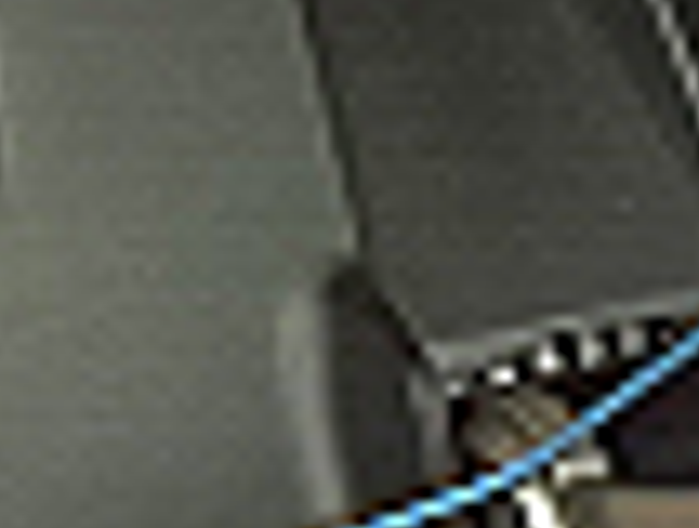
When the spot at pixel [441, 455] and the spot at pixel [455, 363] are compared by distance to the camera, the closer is the spot at pixel [441, 455].
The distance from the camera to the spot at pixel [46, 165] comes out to 42.0 cm.
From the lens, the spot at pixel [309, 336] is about 42.7 cm away.
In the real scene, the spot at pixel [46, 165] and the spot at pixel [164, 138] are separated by 4.3 cm, point to point.
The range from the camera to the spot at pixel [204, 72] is 44.0 cm.
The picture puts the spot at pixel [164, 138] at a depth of 43.2 cm.
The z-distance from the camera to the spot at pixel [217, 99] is 43.9 cm.
